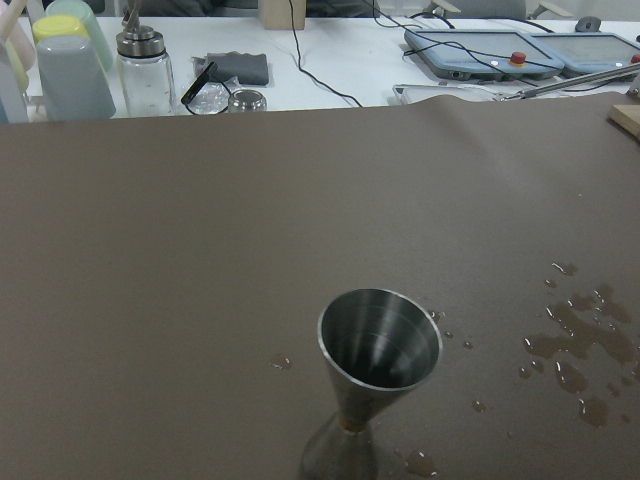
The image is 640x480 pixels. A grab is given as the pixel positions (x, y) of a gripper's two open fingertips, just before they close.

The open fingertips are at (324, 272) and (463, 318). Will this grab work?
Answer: No

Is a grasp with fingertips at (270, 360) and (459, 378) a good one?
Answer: Yes

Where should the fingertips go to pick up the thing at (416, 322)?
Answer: [[287, 348], [450, 405]]

